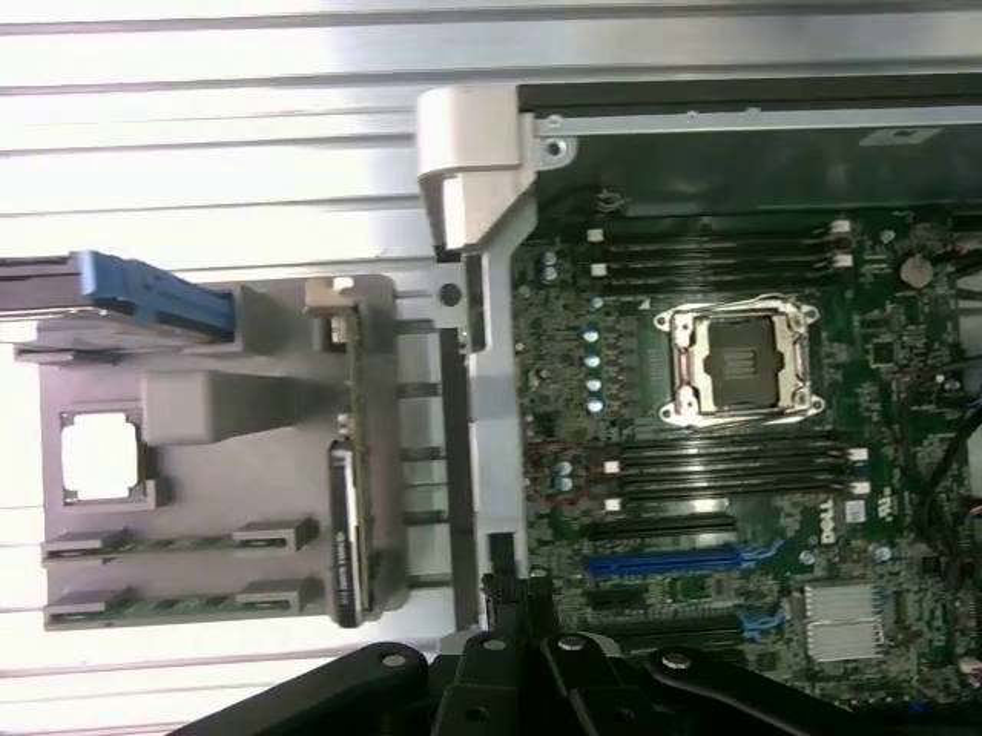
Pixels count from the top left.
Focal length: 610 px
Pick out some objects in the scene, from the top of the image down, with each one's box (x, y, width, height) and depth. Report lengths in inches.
1. green computer motherboard: [512, 212, 465, 493]; 14.3 in
2. silver CPU chip: [654, 294, 171, 134]; 14.3 in
3. silver CPU chip: [61, 411, 80, 90]; 13.8 in

